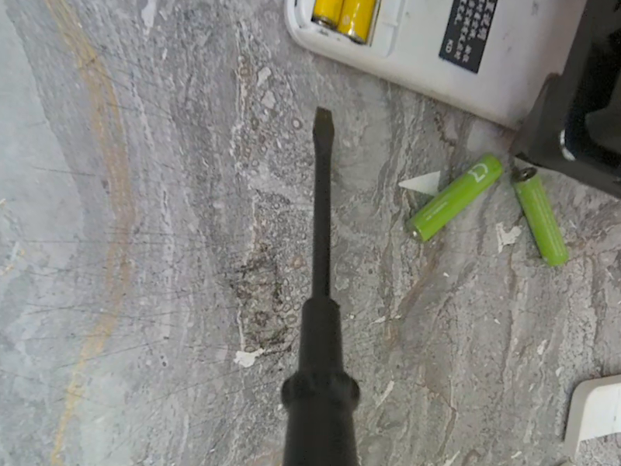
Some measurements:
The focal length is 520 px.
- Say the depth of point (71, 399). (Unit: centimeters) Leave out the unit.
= 17.1
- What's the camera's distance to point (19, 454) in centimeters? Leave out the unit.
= 16.7
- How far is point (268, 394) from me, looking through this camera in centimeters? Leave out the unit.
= 19.7
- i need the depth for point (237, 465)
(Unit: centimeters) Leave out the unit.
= 19.7
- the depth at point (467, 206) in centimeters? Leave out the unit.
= 21.9
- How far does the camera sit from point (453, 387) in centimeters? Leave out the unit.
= 23.1
